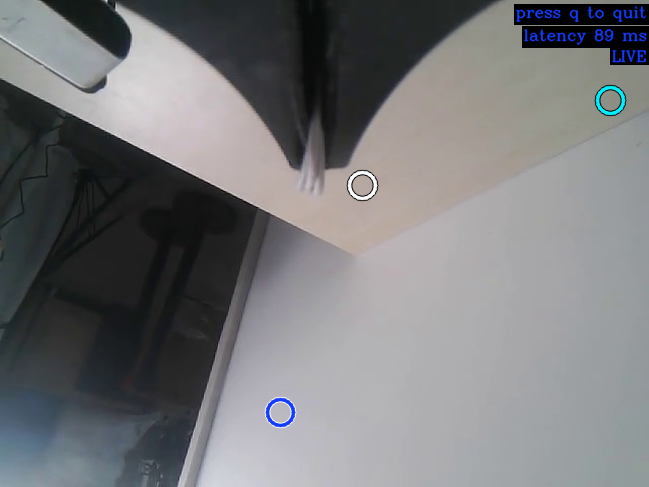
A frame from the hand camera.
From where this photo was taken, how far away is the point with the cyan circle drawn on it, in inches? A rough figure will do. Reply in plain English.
The image puts the point with the cyan circle drawn on it at a depth of 23 inches.
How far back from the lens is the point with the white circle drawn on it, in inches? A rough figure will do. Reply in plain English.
The point with the white circle drawn on it has a depth from the camera of 32 inches.
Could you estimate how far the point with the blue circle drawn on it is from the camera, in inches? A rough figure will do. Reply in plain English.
The point with the blue circle drawn on it sits 41 inches from the camera.
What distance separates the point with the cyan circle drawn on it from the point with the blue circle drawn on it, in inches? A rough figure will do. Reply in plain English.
Going straight from the point with the cyan circle drawn on it to the point with the blue circle drawn on it covers 31 inches.
